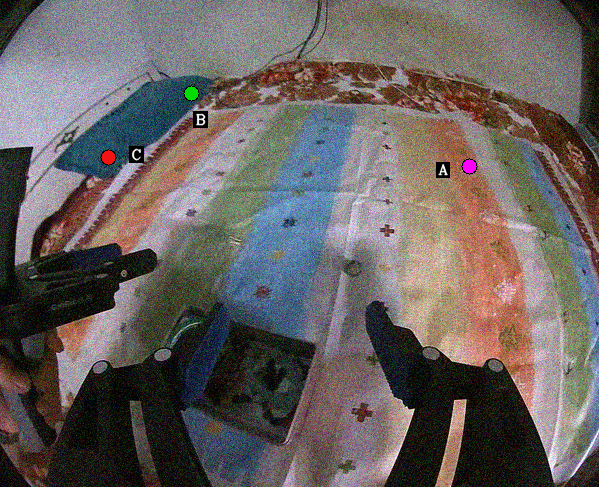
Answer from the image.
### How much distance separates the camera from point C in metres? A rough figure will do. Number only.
0.55

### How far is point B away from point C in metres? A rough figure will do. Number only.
0.41

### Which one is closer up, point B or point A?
point A

